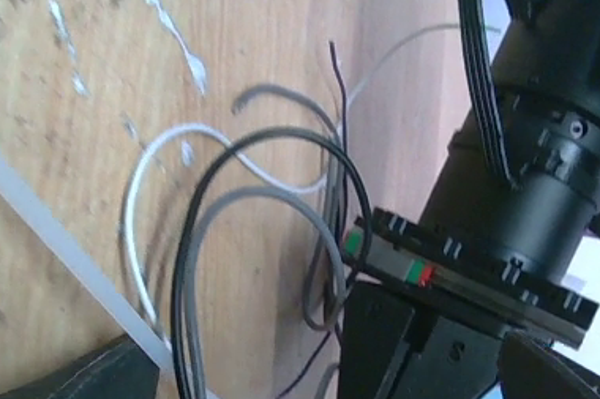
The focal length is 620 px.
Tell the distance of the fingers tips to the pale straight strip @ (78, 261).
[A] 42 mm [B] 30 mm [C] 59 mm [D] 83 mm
[C]
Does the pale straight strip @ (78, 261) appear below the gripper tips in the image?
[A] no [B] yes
[A]
